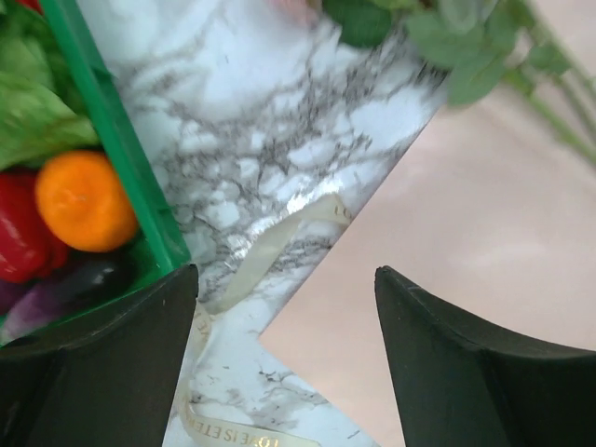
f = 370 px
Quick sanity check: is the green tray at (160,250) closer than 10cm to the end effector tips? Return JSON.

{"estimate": false}

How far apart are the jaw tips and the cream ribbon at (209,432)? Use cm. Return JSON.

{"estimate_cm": 26.1}

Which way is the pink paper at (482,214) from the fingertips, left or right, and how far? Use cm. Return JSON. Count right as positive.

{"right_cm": 15.1}

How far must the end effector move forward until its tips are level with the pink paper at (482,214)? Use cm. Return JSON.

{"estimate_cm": 11.1}

